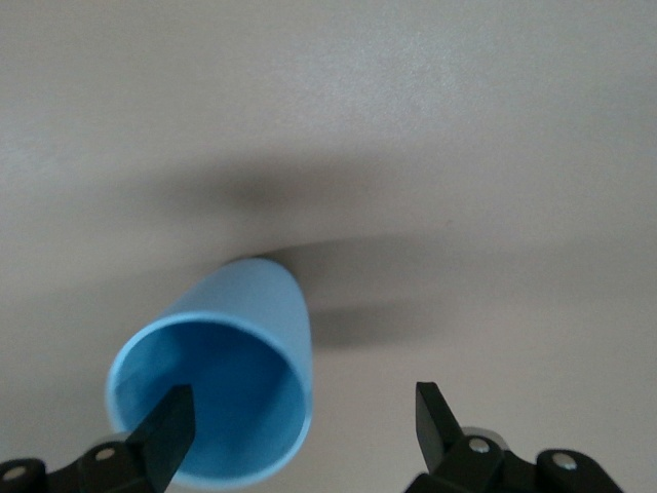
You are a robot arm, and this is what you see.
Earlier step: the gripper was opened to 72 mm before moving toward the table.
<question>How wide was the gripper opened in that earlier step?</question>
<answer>72 mm</answer>
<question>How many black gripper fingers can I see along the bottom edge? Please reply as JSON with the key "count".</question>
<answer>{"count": 2}</answer>
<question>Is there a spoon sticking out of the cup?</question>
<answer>No, there is no spoon sticking out of the cup.</answer>
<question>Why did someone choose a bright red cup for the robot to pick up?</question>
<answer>The cup is actually light blue, not red.</answer>
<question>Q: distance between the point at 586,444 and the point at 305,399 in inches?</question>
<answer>10.0 inches</answer>
